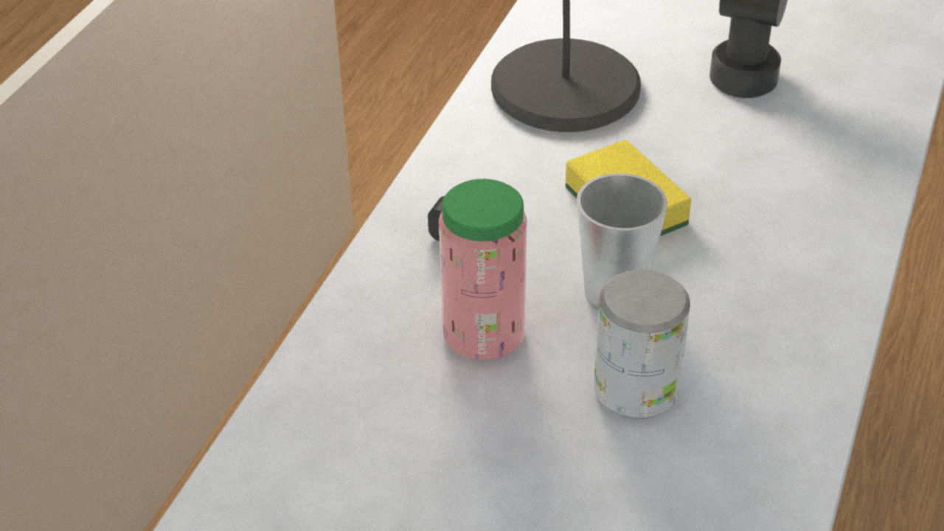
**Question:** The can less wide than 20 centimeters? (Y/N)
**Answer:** Y

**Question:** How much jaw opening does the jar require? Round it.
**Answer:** About 7 centimeters across.

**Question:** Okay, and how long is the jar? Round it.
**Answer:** My estimate is 16 centimeters.

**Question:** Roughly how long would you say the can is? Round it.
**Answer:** About 13 centimeters.

